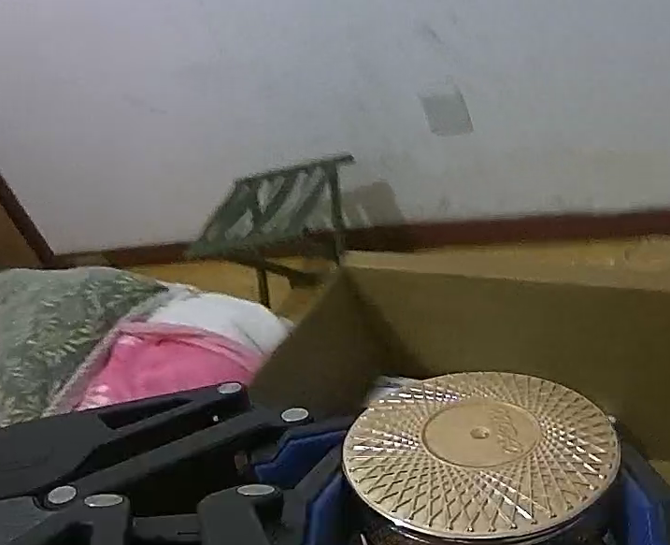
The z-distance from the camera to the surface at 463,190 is 57.0 in.
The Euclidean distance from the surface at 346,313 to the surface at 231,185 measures 56.3 in.
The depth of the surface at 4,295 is 34.5 in.
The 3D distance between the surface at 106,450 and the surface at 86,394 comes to 22.3 in.
